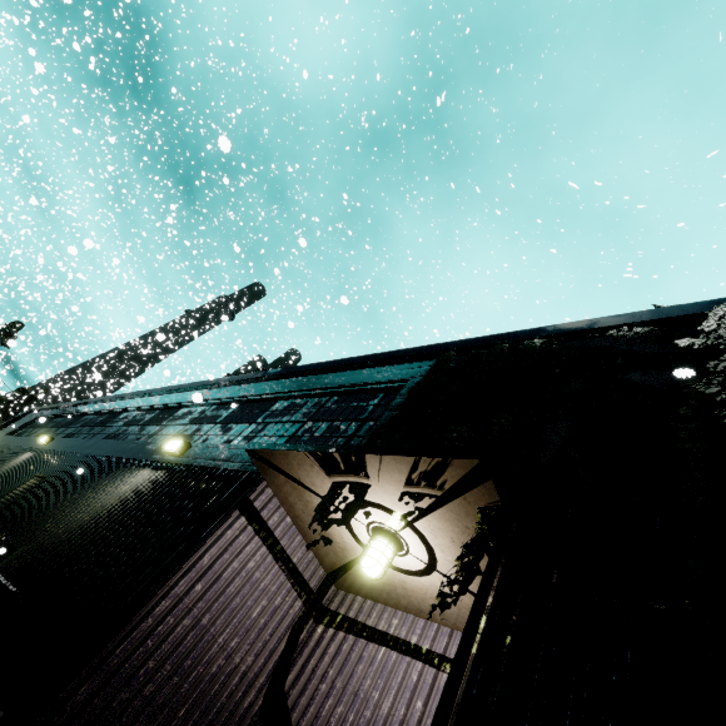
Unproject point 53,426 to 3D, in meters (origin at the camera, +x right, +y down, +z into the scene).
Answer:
(-12.37, 2.55, 16.33)

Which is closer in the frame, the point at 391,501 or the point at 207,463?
the point at 391,501

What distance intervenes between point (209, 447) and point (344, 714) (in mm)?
4102

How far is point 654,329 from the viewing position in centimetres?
406

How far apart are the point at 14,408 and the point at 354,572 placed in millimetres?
60906

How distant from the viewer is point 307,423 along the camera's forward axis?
623 centimetres

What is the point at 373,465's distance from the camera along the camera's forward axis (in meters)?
3.56

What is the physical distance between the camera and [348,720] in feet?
13.4

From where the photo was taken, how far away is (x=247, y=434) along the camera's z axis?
6866 millimetres

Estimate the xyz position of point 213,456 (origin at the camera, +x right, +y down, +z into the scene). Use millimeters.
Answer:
(-2320, 1459, 6286)

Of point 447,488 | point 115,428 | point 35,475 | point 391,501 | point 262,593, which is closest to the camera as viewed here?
point 447,488

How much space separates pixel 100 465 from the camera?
8.41 m

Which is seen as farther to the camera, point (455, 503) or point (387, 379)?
point (387, 379)

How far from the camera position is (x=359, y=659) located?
4.58 meters

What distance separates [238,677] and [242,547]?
1.34 meters

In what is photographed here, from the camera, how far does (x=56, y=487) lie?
8.32 meters

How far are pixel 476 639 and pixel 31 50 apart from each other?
48.2 ft

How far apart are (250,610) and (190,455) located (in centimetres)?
295

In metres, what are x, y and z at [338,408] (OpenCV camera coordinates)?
(-0.38, 0.72, 6.23)

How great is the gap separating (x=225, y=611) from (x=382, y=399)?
10.3 feet

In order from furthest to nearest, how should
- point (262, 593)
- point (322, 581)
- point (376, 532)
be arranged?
point (322, 581) > point (262, 593) > point (376, 532)

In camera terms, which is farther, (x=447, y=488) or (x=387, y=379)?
(x=387, y=379)

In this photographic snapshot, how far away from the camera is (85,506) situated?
672 cm
